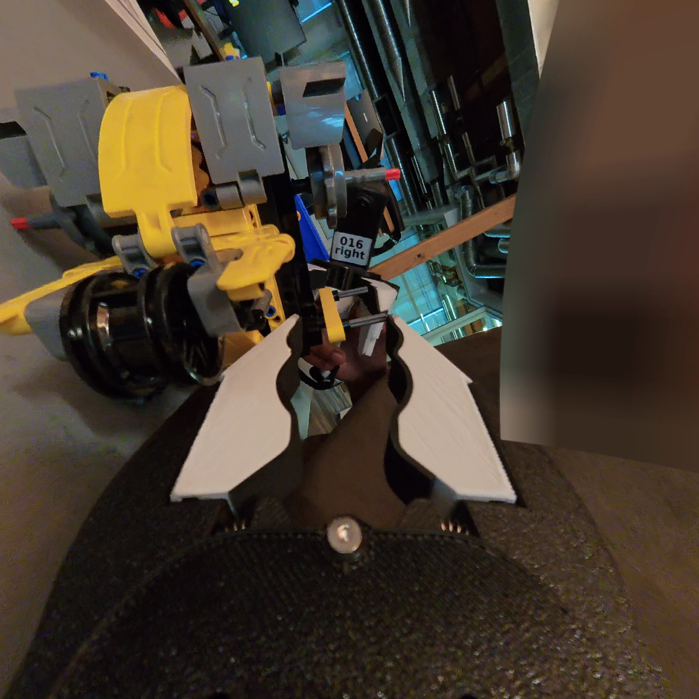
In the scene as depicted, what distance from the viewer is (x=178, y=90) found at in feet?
0.308

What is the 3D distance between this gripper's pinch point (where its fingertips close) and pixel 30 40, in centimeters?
29.3

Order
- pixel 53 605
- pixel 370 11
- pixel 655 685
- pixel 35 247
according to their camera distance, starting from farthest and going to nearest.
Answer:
1. pixel 370 11
2. pixel 35 247
3. pixel 53 605
4. pixel 655 685

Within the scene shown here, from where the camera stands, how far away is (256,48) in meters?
4.418

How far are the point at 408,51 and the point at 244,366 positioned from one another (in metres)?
5.490

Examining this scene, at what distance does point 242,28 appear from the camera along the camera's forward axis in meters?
4.303

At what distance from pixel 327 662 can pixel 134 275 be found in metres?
0.110

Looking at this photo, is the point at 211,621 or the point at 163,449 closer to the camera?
the point at 211,621

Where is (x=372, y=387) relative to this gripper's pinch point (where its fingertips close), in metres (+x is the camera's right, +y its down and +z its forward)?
(0.028, 0.060, 0.202)

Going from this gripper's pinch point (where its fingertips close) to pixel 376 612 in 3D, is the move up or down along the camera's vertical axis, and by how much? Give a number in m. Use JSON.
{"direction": "down", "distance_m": 0.053}

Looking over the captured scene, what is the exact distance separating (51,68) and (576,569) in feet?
1.230

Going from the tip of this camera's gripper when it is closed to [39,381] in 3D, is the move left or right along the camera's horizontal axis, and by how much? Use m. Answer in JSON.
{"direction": "left", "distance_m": 0.119}

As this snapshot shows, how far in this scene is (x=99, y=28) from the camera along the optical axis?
12.26 inches

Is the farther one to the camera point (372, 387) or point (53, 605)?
point (372, 387)

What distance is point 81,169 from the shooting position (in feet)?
0.315

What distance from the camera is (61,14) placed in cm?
25.2

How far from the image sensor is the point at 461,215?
13.357 feet

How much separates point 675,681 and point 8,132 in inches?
13.81

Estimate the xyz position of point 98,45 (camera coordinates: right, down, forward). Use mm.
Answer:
(-248, -300, 290)

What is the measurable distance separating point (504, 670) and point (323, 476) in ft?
0.810

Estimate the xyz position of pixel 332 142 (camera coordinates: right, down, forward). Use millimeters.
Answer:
(-6, -79, 112)

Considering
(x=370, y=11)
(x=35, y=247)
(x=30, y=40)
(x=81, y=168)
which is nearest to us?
(x=81, y=168)

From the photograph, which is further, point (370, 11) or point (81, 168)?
point (370, 11)

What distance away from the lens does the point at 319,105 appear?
0.101 meters

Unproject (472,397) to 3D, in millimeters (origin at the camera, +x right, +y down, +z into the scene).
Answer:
(37, 14, 88)

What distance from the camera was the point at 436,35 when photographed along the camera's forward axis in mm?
3649

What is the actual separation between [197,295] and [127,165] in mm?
50
